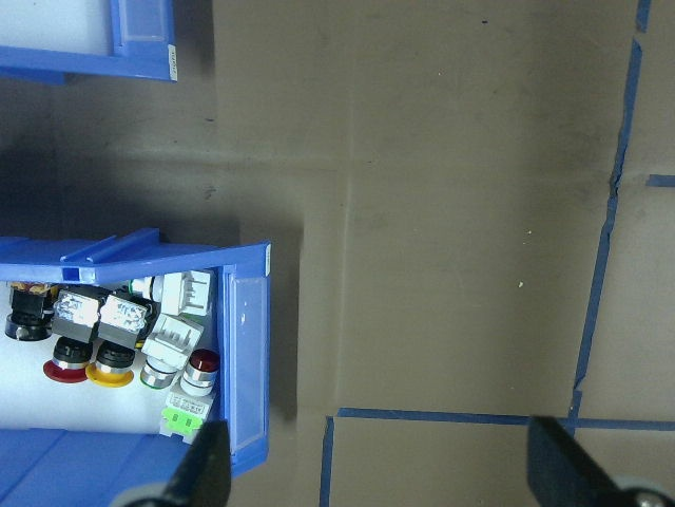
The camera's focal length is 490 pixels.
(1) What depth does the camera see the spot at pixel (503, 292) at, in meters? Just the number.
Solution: 0.444
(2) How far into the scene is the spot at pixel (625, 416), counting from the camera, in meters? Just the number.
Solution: 0.476
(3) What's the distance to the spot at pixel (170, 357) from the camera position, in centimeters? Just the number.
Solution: 40.1
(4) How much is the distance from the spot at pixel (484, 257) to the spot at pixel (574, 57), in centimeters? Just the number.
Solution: 17.7
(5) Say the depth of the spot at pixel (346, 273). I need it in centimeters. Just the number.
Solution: 43.9
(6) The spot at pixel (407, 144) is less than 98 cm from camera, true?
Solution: yep
